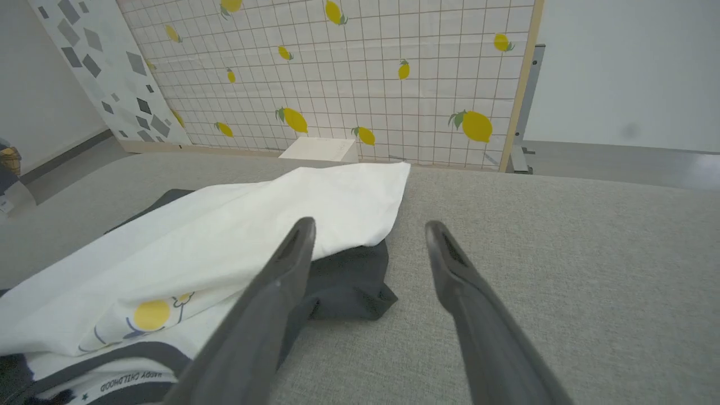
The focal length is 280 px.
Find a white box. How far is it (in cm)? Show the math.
Position in the image: (308, 148)
Edges: (288, 147), (356, 151)
Size in the image = √((356 − 288)² + (151 − 147)²) = 68 px
True size ≈ 23.9 cm
Distance from the camera = focal length × true size ÷ size in the image = 280 × 23.9 ÷ 68 = 98.4 cm
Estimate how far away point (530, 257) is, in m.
0.237
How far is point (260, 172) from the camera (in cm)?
40.5
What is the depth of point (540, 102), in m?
0.871
